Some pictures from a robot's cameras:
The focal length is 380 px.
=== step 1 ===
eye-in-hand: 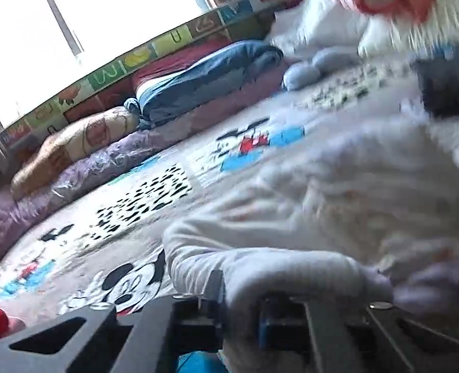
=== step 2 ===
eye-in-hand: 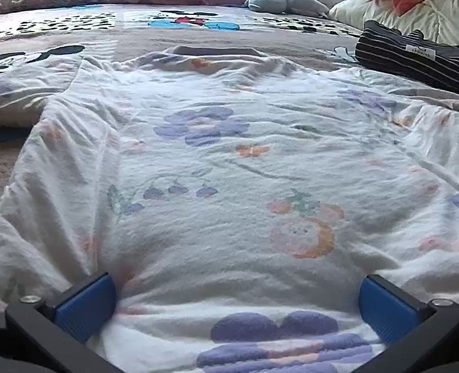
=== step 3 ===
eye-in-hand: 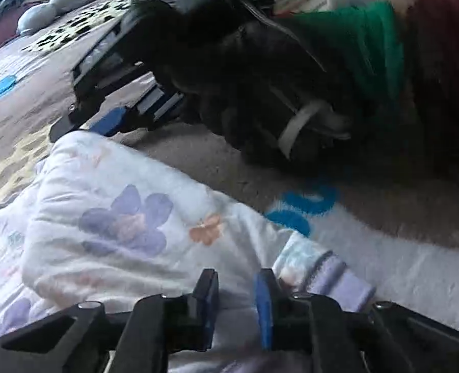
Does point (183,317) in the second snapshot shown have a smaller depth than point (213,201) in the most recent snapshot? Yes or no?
Yes.
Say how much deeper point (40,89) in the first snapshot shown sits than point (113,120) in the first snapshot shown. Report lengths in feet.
1.0
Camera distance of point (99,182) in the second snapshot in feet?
0.6
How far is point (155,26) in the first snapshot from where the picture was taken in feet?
5.7
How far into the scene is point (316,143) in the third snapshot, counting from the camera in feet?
0.7
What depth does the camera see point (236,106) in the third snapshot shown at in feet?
0.7
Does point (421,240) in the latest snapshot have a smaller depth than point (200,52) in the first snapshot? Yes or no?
Yes.
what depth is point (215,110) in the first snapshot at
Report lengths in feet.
4.2
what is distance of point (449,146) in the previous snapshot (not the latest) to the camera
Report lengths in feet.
0.8
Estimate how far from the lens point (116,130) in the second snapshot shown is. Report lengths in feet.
0.7
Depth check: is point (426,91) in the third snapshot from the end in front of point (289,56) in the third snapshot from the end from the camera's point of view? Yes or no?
Yes.
